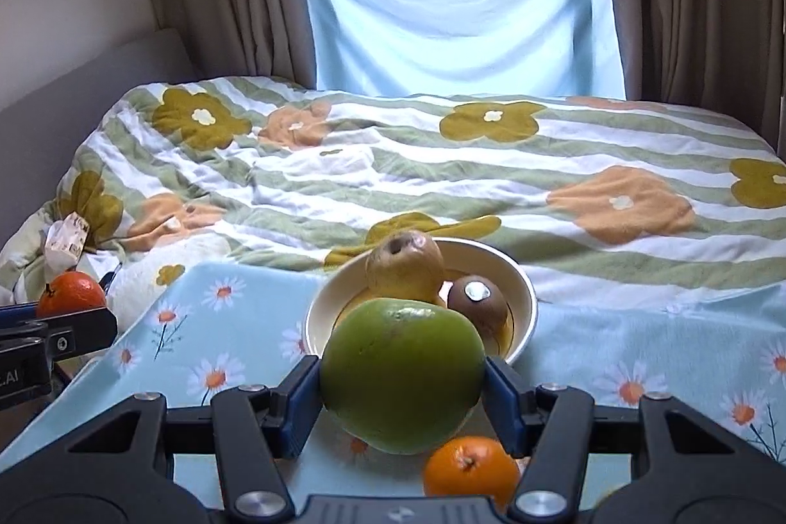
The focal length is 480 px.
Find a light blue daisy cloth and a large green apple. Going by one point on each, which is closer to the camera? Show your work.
Light blue daisy cloth: pixel (743, 360), depth ≈ 32.7 cm
Large green apple: pixel (401, 365), depth ≈ 11.8 cm
Depths: 11.8 < 32.7
Answer: large green apple
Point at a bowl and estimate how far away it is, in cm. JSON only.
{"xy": [344, 290], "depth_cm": 46.3}
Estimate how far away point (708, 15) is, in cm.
107.2
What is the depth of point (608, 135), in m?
1.063
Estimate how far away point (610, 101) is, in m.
1.254
